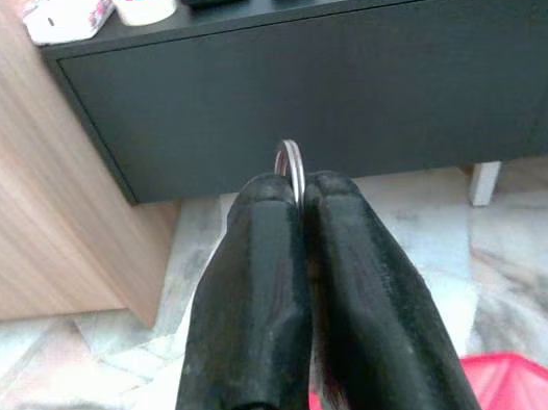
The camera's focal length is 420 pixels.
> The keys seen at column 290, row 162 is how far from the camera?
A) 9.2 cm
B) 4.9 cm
A) 9.2 cm
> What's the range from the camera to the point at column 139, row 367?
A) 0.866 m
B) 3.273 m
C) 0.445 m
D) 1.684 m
A) 0.866 m
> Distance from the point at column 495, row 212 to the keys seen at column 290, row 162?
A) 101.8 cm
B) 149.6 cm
A) 101.8 cm
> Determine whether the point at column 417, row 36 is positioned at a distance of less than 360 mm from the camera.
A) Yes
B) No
B) No
